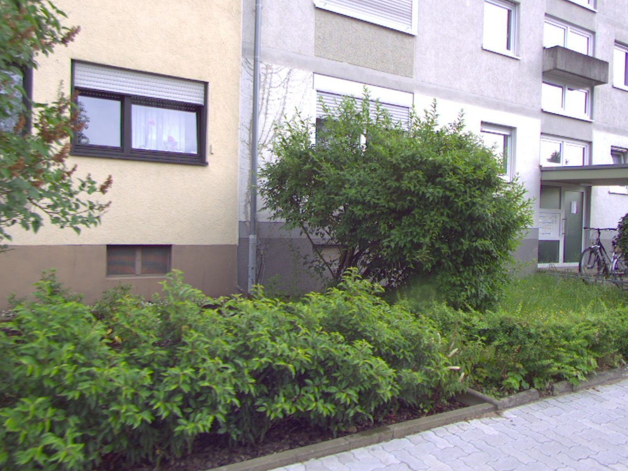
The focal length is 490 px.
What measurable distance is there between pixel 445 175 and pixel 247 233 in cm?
364

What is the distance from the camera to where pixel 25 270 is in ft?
20.6

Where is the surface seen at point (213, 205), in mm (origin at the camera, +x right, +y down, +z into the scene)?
(-1590, -457, 7689)

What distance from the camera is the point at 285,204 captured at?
666 centimetres

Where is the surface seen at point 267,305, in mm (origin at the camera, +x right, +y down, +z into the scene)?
(-655, 940, 6915)

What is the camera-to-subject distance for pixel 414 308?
16.1ft

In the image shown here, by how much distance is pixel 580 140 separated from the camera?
13.3 m

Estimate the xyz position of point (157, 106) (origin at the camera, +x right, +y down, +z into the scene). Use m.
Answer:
(-2.44, -1.93, 7.53)

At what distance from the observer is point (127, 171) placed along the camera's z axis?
6912 mm

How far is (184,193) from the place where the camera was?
24.3 feet

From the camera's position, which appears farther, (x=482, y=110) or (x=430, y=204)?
(x=482, y=110)

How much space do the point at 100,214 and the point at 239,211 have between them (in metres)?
2.12

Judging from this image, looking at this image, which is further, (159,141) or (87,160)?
(159,141)

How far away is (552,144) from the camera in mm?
14132

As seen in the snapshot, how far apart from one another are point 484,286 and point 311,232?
343cm

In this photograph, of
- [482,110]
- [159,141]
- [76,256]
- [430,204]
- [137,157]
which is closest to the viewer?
[430,204]

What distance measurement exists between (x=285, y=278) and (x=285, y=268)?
0.16m

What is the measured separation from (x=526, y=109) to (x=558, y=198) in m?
2.51

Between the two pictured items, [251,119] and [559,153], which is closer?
[251,119]

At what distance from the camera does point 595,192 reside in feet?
44.6

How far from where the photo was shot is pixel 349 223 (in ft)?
19.2

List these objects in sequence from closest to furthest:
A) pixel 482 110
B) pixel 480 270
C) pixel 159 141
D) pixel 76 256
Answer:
pixel 480 270 < pixel 76 256 < pixel 159 141 < pixel 482 110

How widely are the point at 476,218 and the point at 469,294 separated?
3.03ft
